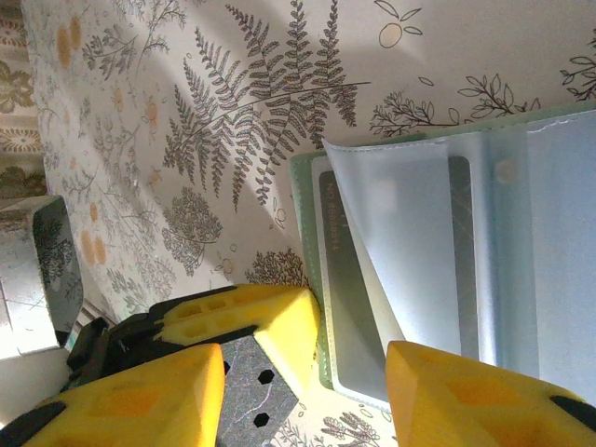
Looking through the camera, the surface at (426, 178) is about 11.2 cm away.
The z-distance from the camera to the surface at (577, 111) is 9.1 cm.
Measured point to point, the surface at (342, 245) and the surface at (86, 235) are 35.2 cm apart.
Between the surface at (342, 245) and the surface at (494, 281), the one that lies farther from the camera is the surface at (342, 245).
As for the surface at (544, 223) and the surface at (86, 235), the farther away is the surface at (86, 235).
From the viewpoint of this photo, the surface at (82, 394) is 6.7 cm away.
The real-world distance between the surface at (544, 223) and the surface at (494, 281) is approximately 2.0 cm.
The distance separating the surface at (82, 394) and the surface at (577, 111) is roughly 12.8 cm.
